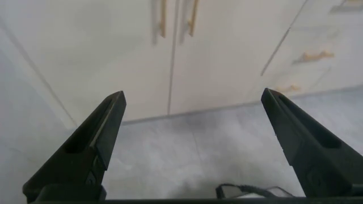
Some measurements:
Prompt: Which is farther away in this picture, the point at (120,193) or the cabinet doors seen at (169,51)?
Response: The point at (120,193) is the more distant one.

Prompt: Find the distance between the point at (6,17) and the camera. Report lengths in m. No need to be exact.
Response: I'd say 0.38 m.

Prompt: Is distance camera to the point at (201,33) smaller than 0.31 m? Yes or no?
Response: no

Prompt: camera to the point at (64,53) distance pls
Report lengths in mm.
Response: The depth is 480 mm.

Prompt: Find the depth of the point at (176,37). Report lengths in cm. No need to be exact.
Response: Its depth is about 54 cm.

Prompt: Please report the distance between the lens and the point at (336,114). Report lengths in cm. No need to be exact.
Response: Maybe 116 cm.

